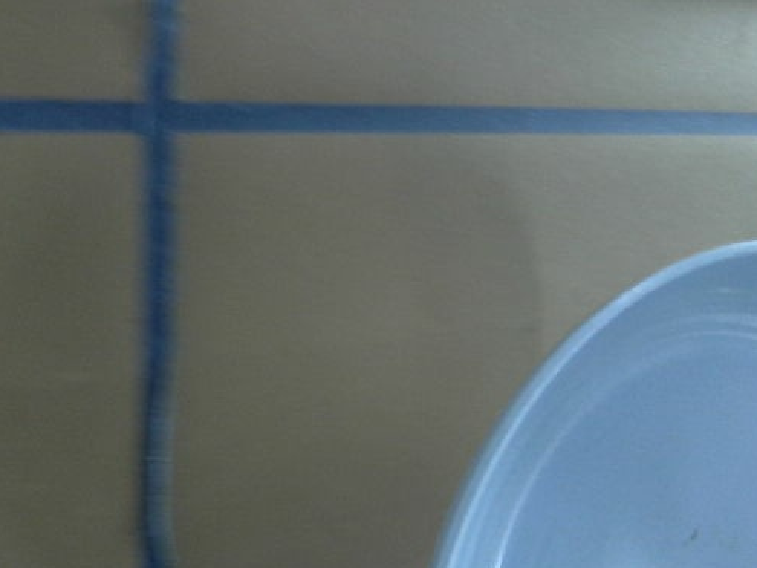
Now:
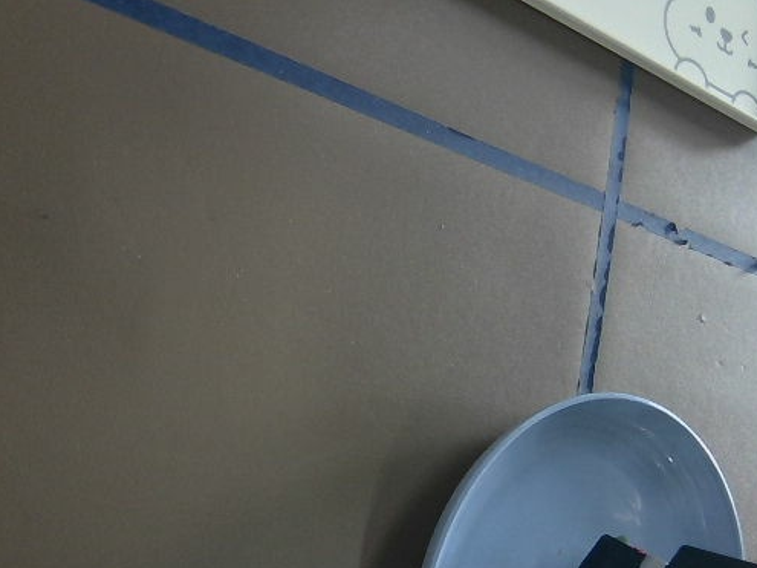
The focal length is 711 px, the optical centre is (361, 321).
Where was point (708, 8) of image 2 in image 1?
out of view
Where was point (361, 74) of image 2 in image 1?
[710, 95]
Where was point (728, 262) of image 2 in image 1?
out of view
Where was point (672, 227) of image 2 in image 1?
out of view
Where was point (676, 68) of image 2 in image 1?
out of view
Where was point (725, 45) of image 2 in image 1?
out of view
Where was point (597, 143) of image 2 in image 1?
out of view
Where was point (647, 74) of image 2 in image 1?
out of view
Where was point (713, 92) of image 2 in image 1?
out of view
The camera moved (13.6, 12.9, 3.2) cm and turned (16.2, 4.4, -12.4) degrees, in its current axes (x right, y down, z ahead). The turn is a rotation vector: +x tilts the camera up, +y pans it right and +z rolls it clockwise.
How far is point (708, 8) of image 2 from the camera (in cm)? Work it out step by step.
In image 1: out of view, so can't triangulate
Depth by eye ≈ 40.4 cm
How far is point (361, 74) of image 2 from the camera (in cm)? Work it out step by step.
In image 1: (710, 95)
Lens distortion: small
Without the rotation = (710, 95) rotated by (-16.2, -4.4, 12.4) degrees = (651, 374)
Disparity in y = 374 − 74 = 300 px
Pixels from centre = 374 − 321 = 53 px
Depth = (focal length × move down − pixels from centre × move ahead) / disparity = (711 × 12.9 − 53 × 3.2) / 300 = (9171.9 − 169.6) / 300 = 9002.3 / 300 = 30.0 cm
